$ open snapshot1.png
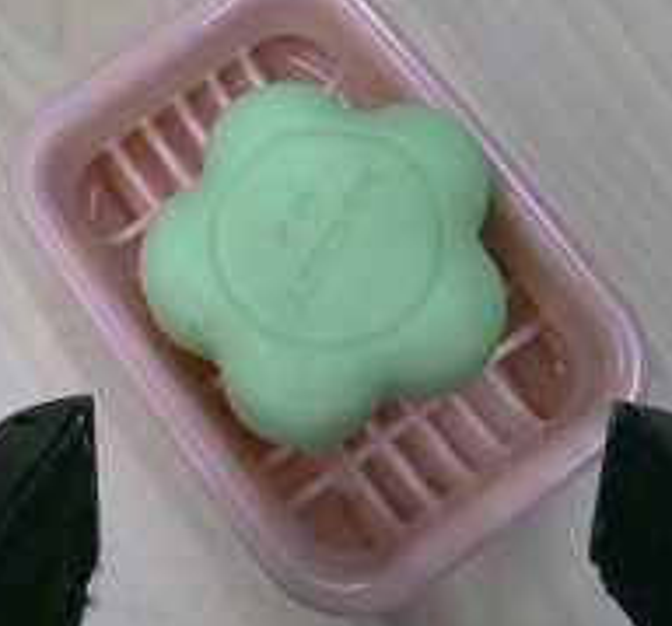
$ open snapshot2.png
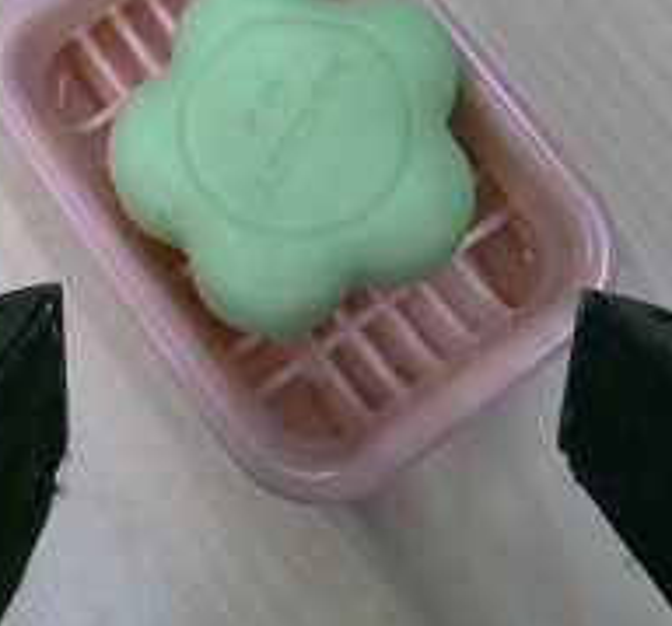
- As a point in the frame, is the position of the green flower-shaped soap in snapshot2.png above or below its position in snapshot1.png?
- Above.
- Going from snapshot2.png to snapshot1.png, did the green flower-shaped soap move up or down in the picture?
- Down.
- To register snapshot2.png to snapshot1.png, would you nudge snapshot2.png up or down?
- Down.
